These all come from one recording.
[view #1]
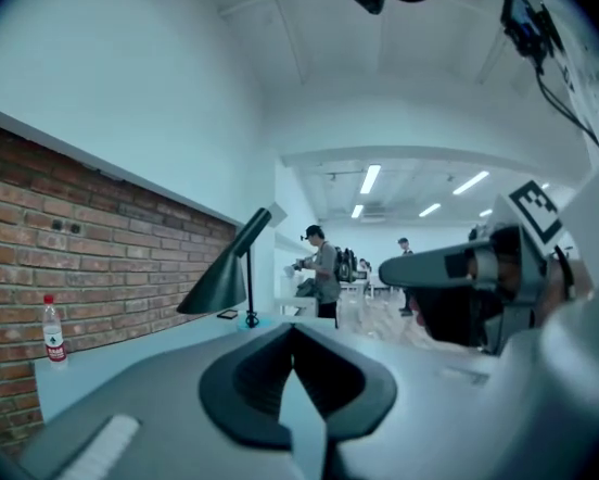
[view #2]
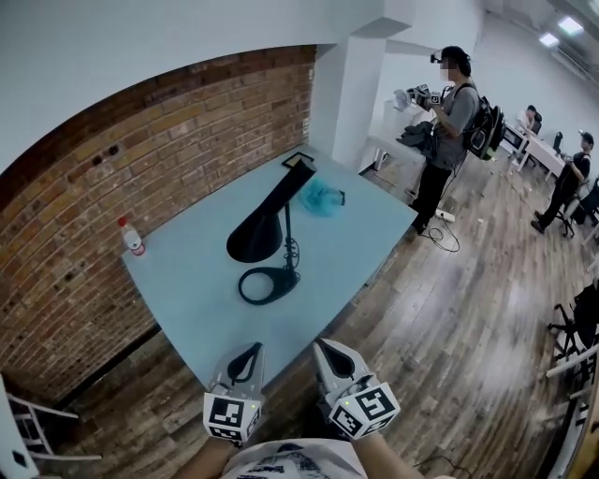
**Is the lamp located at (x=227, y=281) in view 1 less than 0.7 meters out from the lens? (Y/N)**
Y

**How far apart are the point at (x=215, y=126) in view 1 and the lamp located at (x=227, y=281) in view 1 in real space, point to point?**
1.03 meters

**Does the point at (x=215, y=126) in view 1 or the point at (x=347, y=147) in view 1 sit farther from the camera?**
The point at (x=347, y=147) in view 1

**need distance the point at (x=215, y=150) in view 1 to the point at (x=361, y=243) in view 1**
4.75 meters

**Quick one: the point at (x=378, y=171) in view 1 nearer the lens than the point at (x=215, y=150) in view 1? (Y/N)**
N

